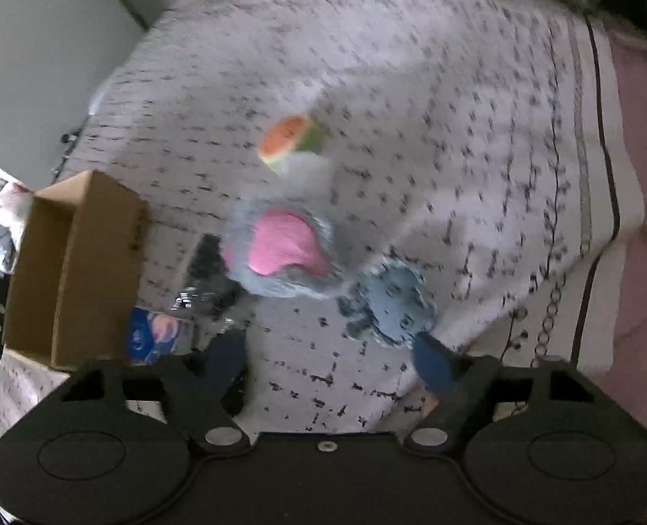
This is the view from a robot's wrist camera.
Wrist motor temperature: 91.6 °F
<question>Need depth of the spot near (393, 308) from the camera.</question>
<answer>234 millimeters.</answer>
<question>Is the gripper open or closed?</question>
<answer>It's open.</answer>
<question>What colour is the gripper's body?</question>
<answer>The gripper's body is black.</answer>
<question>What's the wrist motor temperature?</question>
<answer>The wrist motor temperature is 91.6 °F.</answer>
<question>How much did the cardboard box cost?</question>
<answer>Can't tell from a photo.</answer>
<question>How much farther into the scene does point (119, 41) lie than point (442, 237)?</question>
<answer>864 millimeters.</answer>
